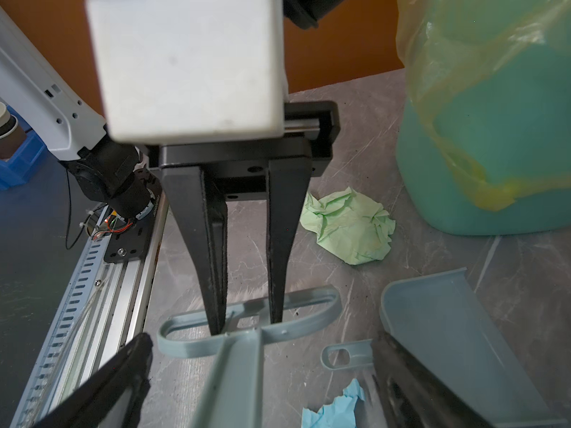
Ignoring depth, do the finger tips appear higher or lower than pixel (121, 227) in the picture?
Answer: Lower
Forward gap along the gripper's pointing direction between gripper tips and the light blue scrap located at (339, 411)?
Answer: 5.8 cm
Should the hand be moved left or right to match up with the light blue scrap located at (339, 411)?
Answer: Right
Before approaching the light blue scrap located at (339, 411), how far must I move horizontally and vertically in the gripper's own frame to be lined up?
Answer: Right: 7.5 cm, down: 17.5 cm
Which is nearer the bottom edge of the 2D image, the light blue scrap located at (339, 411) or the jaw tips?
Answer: The light blue scrap located at (339, 411)
